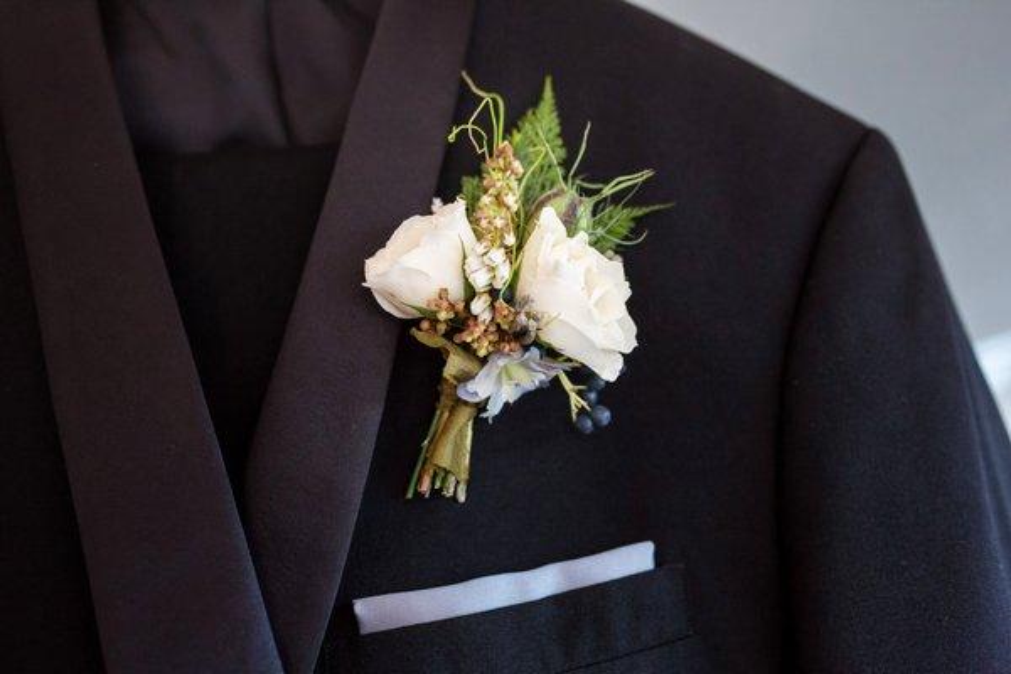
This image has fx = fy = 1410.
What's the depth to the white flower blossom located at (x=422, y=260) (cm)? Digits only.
43.2

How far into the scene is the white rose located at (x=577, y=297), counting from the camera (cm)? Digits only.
42.5

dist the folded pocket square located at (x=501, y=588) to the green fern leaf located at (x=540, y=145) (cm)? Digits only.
15.2

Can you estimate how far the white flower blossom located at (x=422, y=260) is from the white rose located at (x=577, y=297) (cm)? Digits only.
4.9

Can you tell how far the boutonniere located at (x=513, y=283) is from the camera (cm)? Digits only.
44.7

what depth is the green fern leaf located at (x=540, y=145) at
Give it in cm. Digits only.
48.8

